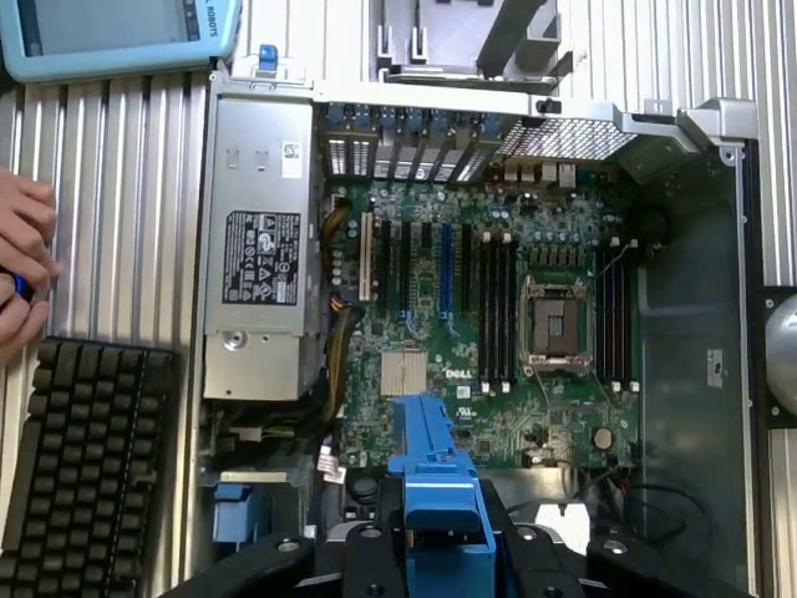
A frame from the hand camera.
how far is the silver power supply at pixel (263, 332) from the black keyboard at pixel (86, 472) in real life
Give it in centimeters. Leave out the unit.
25.7
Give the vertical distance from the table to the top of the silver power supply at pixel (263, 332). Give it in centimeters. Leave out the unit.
17.2
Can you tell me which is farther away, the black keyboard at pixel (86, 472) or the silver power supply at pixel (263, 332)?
black keyboard
